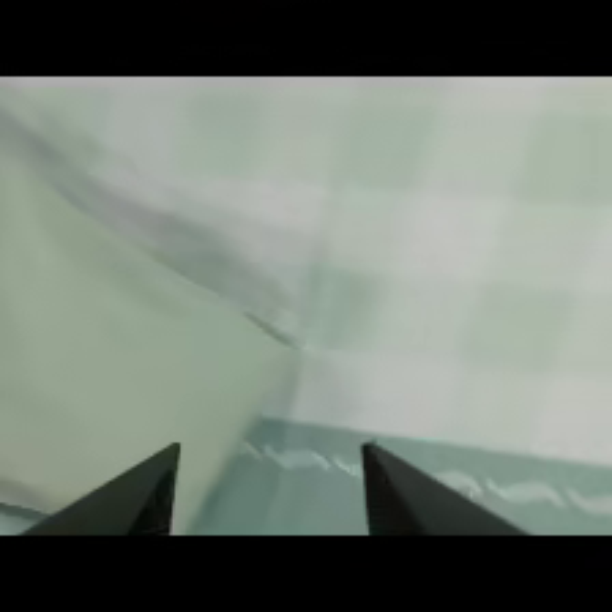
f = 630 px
1. Quick one: depth of the spot at (460, 490), in metres? No need to be exact.
Approx. 0.29 m
2. depth from camera for the spot at (397, 331)
Give it in metres. No need to be exact.
Approx. 0.28 m
3. Could you work out the distance between the spot at (321, 315) and the spot at (460, 490), in metres? No need to be exact.
Approx. 0.10 m
